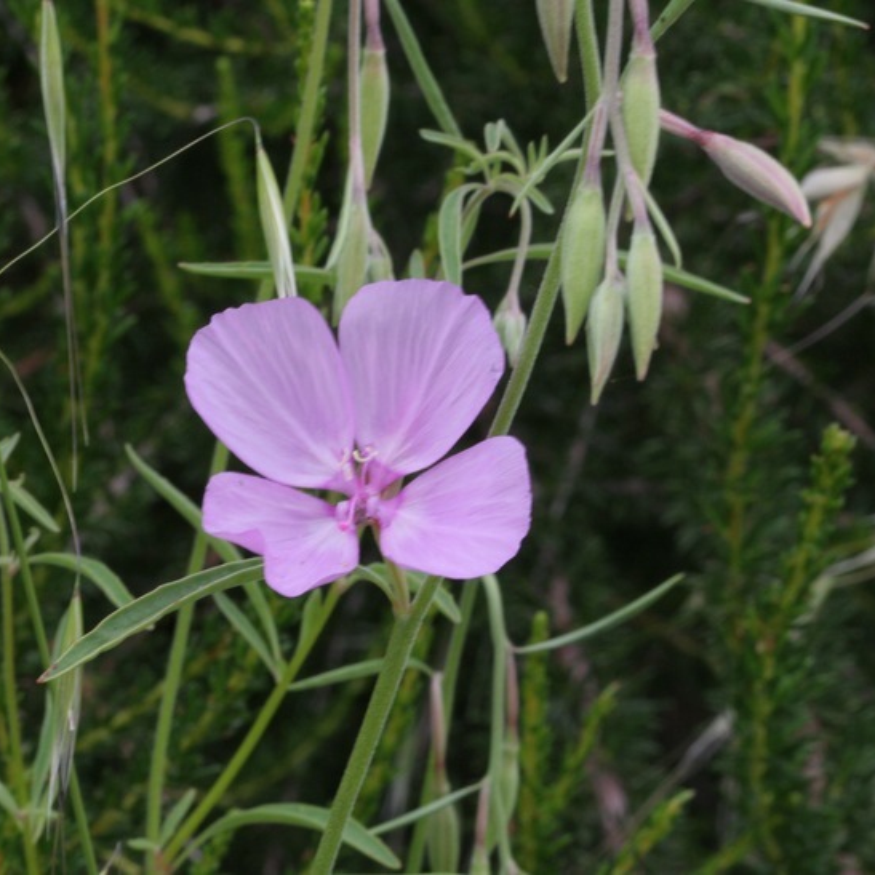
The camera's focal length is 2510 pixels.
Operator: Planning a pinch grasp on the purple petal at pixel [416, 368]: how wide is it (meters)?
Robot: Approximately 0.018 meters.
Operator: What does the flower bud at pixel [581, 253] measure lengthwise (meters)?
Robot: Approximately 0.018 meters.
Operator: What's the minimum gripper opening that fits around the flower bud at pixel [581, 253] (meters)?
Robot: Approximately 0.004 meters.
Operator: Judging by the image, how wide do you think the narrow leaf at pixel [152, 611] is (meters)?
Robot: Approximately 0.003 meters.
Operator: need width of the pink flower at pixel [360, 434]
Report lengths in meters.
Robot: Approximately 0.041 meters.
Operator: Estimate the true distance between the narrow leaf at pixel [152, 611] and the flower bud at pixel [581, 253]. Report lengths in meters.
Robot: Approximately 0.062 meters.
